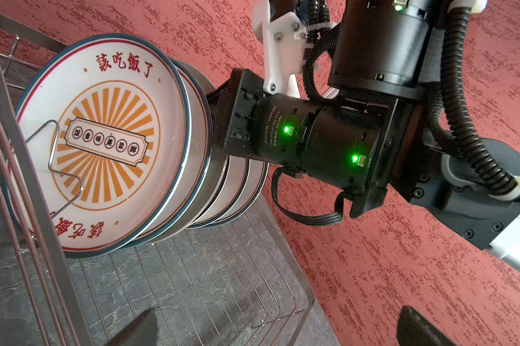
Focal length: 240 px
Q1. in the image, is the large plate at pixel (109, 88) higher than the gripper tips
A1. Yes.

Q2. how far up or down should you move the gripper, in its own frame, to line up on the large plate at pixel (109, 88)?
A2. Up 5.8 cm.

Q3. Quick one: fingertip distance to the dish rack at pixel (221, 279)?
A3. 34.9 cm.

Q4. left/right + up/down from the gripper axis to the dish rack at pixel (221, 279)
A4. Left 9.2 cm and down 23.5 cm.

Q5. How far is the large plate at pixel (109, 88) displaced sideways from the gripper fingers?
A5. Left 17.0 cm.

